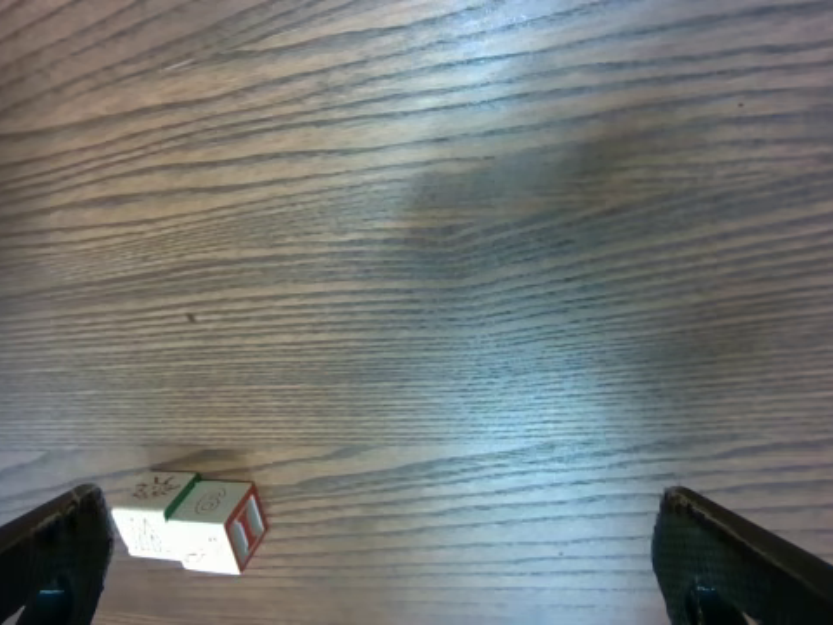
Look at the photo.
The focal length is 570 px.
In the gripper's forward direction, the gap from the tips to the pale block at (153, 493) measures 0.136 metres.
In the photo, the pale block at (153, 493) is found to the left of the gripper.
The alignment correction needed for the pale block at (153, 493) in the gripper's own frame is 0.109 metres to the left and 0.122 metres down.
